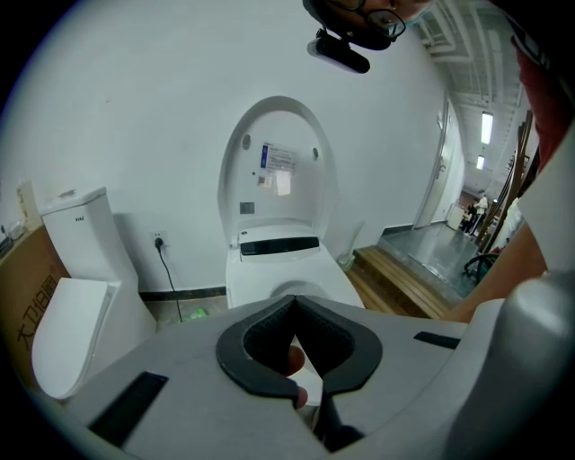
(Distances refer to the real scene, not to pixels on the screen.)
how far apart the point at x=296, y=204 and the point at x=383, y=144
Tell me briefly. About 28.4 inches.
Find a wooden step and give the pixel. x=404, y=278
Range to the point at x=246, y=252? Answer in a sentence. Its depth is about 16.2 inches.
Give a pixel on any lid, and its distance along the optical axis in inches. x=278, y=171, 18.0 inches
